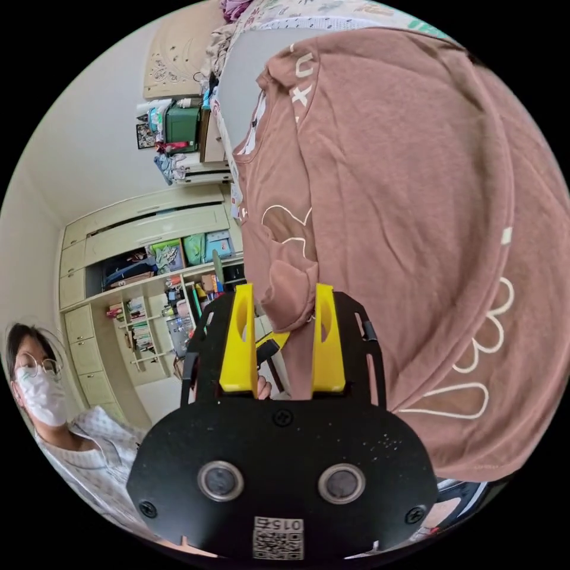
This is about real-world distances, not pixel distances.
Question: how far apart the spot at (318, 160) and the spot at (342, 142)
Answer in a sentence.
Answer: The distance separating the spot at (318, 160) and the spot at (342, 142) is roughly 2 in.

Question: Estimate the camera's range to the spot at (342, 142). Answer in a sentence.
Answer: The spot at (342, 142) has a depth from the camera of 6 in.

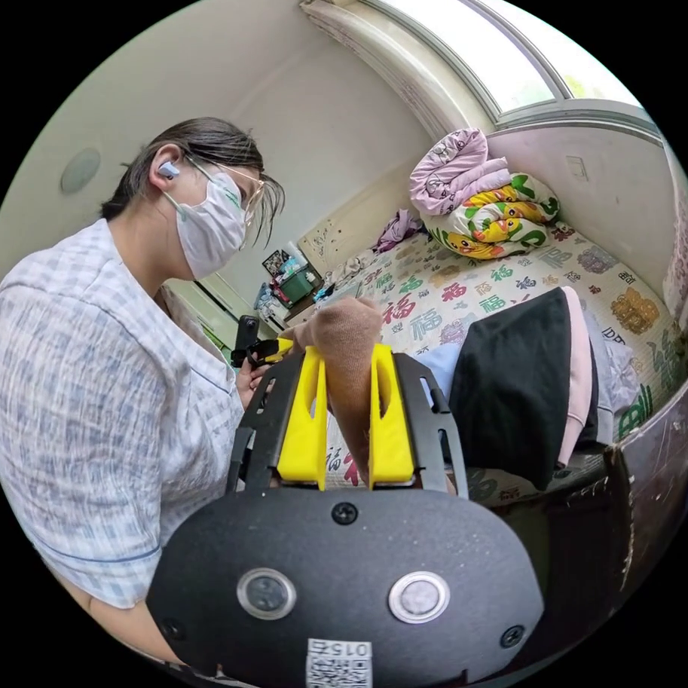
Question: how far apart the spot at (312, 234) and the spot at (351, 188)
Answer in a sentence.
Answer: The distance separating the spot at (312, 234) and the spot at (351, 188) is roughly 31 in.

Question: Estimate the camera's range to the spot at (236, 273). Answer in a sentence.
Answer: The spot at (236, 273) has a depth from the camera of 131 in.

